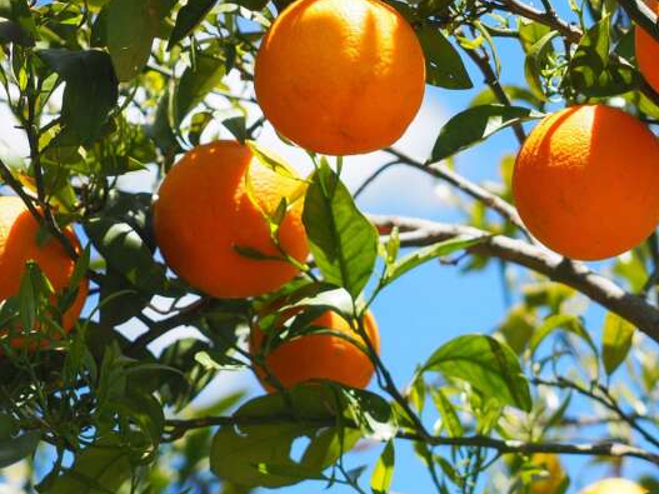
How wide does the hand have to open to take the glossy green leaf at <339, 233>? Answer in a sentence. The estimated width of the glossy green leaf at <339, 233> is 3.0 centimetres.
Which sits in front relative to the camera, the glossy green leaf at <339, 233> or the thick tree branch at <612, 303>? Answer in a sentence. In the comparison between the glossy green leaf at <339, 233> and the thick tree branch at <612, 303>, the closer to the camera is the glossy green leaf.
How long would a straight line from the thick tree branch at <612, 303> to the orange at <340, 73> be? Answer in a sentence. In the real scene, the thick tree branch at <612, 303> and the orange at <340, 73> are separated by 27.6 centimetres, point to point.
